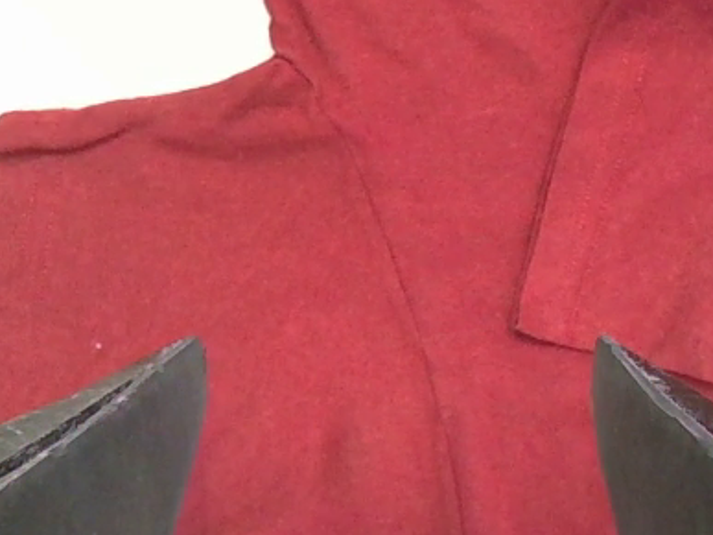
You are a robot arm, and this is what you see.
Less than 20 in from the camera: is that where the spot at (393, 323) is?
Yes.
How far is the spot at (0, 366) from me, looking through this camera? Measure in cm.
24.9
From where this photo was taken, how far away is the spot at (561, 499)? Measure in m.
0.252
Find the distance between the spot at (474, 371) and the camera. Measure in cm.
25.2
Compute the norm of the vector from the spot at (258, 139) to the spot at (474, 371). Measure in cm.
10.9
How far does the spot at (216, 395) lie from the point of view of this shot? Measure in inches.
9.9
